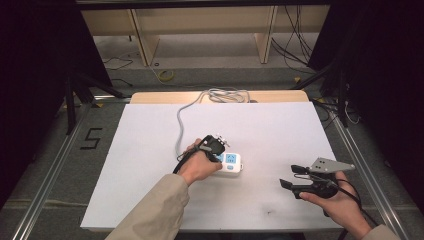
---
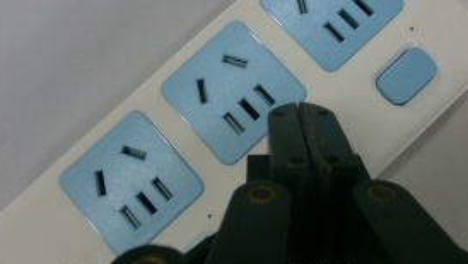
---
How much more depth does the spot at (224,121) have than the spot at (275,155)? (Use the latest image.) 3.7 cm
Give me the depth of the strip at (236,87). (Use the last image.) 11.6 cm
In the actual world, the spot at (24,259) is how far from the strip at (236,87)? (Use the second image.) 8.4 cm
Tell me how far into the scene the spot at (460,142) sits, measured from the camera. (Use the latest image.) 13.3 cm
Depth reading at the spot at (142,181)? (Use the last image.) 11.8 cm
